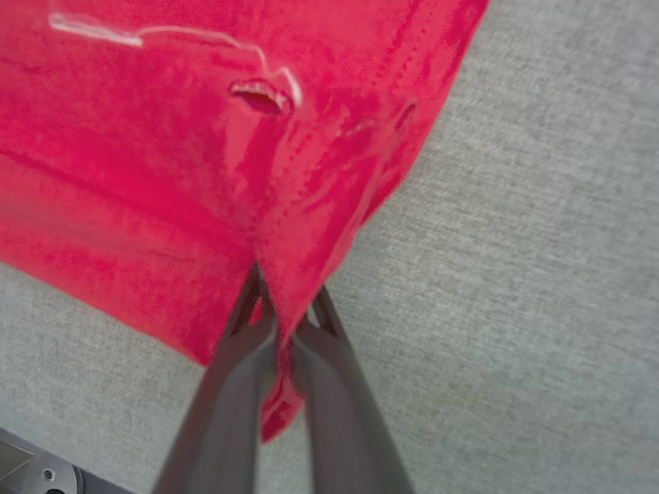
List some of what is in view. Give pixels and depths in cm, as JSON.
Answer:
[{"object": "garment", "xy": [16, 120], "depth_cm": 10.9}]

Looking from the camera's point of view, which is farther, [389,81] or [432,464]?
[432,464]

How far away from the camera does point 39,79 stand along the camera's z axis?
105 millimetres

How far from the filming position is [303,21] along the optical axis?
4.09 inches

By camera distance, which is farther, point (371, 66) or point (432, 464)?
point (432, 464)

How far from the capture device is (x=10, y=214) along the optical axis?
0.377 ft

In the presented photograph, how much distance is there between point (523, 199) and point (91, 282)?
0.120m

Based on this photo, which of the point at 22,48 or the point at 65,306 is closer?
the point at 22,48

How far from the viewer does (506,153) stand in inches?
4.30

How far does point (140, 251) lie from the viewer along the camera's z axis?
0.114m

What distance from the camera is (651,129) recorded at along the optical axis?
0.108 metres

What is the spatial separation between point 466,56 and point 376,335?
7.4 cm

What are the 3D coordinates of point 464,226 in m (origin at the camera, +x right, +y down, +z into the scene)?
(0.033, -0.005, 0.113)

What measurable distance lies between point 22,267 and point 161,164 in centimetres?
6.2

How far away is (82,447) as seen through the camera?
0.448 feet

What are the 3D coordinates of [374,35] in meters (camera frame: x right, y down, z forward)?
(0.011, -0.051, 0.104)

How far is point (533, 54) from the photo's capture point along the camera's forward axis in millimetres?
105

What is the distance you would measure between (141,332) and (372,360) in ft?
0.222
